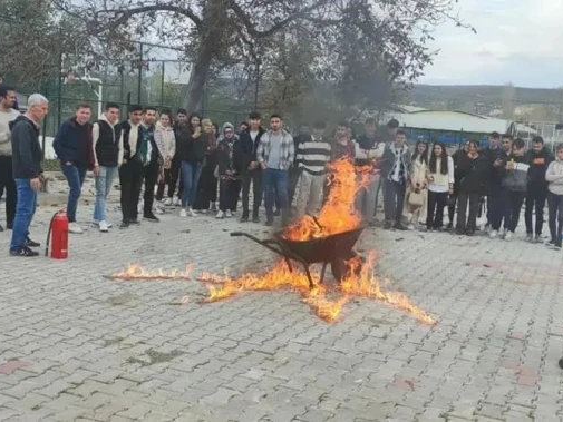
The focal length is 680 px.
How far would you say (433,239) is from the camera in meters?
11.8

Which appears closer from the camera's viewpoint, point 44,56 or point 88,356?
point 88,356

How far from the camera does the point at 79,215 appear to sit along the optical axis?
11782 millimetres

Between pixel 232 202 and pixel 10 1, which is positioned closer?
pixel 232 202

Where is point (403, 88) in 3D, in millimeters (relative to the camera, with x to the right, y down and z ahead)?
(2897, -2923, 16087)

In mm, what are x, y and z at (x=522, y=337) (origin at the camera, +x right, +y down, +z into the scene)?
(2151, 1135, 5996)

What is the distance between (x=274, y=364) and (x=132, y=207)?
6783 mm

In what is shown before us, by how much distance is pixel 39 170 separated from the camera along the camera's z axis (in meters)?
8.09

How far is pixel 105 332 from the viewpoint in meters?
5.45

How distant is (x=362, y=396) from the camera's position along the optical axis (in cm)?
441

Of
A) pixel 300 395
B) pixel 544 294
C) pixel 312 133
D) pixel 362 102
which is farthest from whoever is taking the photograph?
pixel 362 102

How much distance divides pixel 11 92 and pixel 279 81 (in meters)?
7.46

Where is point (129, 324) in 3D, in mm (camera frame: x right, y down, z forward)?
(-1262, 948, 5700)

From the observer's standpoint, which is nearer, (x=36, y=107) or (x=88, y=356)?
(x=88, y=356)

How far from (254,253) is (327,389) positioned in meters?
4.94

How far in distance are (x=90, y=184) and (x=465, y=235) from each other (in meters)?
9.37

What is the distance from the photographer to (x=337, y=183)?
10.0m

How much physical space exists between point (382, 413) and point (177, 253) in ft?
17.5

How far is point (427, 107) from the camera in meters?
49.4

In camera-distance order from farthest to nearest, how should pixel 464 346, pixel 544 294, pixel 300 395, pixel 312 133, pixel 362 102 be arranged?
pixel 362 102 → pixel 312 133 → pixel 544 294 → pixel 464 346 → pixel 300 395

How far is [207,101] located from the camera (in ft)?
68.8

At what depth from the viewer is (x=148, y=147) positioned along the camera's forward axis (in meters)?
10.9

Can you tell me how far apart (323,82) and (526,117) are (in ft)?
223
